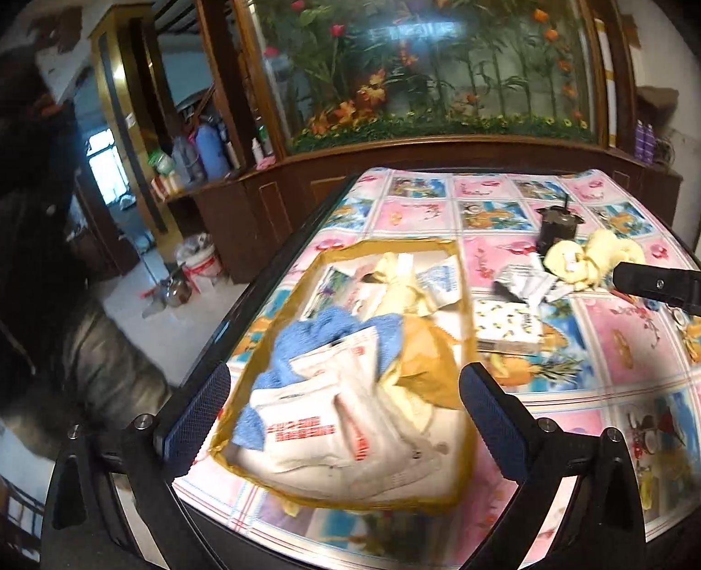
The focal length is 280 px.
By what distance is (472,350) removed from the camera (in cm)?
19.6

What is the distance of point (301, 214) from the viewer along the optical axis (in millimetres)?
1594

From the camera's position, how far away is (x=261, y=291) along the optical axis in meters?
0.398

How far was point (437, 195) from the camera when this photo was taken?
557 mm

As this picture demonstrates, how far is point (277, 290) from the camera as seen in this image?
387mm

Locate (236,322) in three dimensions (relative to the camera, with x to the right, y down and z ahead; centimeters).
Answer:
(-15.3, 5.0, 35.5)

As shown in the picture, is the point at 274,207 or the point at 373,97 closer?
the point at 373,97

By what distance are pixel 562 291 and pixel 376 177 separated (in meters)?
0.512

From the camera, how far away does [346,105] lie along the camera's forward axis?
3.943 ft

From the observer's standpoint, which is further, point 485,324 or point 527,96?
point 527,96

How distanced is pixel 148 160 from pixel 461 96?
1.982 meters

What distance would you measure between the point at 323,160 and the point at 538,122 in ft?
3.834

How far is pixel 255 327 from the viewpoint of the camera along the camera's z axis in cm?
33.2

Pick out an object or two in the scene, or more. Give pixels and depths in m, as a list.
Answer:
- yellow cloth (400, 278): 0.282 m
- shallow cardboard box (465, 282): 0.261 m
- blue towel (320, 328): 0.242 m

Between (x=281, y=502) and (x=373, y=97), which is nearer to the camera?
(x=281, y=502)

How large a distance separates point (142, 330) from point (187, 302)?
0.441 metres

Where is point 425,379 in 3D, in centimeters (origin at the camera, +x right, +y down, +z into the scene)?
(5.4, 6.7, 18.7)

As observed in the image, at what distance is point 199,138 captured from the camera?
1.331m
